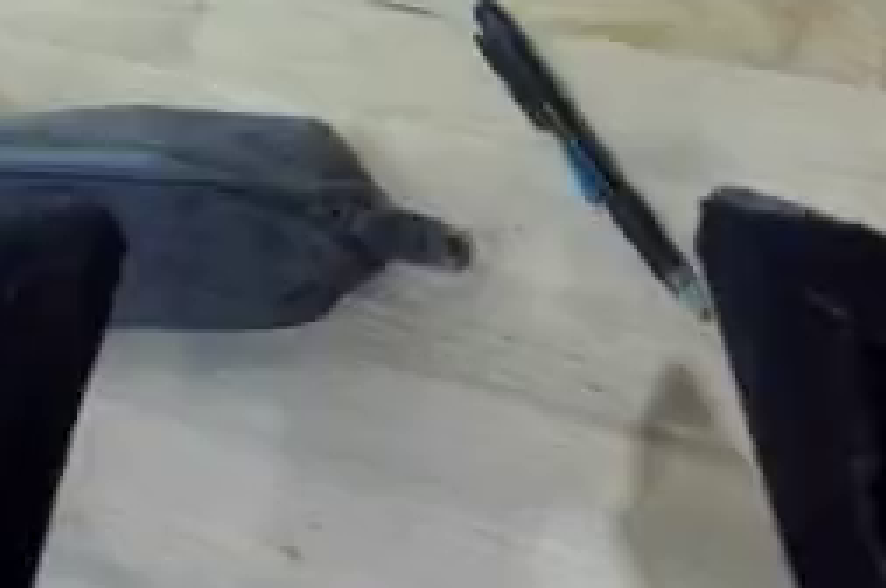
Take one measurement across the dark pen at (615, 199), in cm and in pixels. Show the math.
True size ≈ 14.3 cm
Edges: (477, 9), (701, 317)
Apparent size = √((701 - 477)² + (317 - 9)²) = 381 px
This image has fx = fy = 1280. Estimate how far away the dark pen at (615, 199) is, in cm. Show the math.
Distance = focal length × true size / apparent size = 1280 × 14.3 / 381 = 48.0 cm
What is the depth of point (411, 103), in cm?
50.0
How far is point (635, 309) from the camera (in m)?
0.446
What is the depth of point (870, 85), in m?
0.437
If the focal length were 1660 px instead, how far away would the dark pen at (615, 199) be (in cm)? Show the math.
Distance = focal length × true size / apparent size = 1660 × 14.3 / 381 = 62.3 cm
